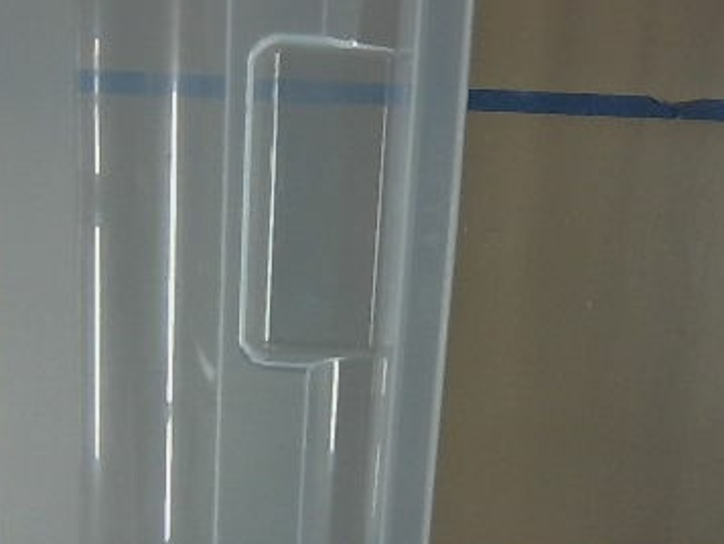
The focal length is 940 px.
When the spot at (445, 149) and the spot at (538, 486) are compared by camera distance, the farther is the spot at (538, 486).
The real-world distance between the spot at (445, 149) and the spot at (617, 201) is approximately 23.5 cm.
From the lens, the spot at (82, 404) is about 45.5 cm away.
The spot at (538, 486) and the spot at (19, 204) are 28.5 cm apart.
